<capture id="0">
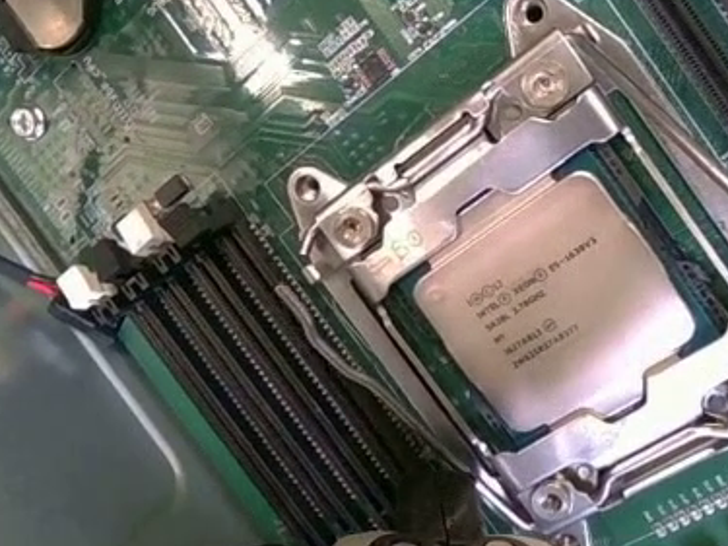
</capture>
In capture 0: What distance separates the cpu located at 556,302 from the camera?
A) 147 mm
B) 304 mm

A

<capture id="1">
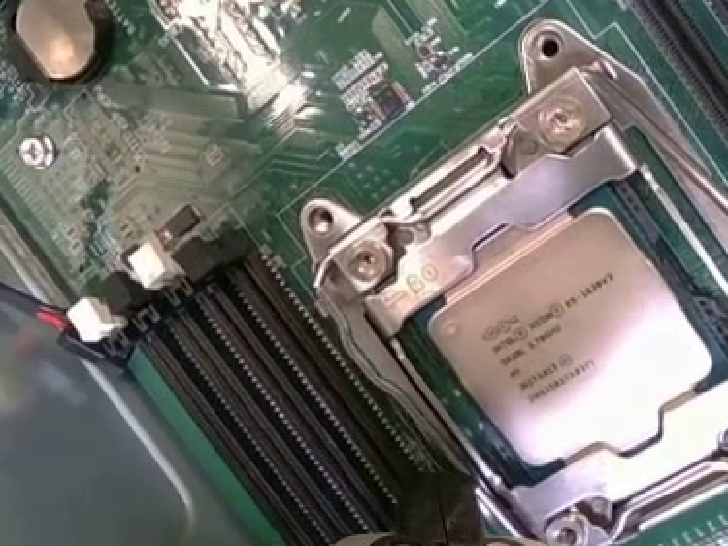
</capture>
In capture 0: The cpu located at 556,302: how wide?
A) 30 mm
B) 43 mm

B

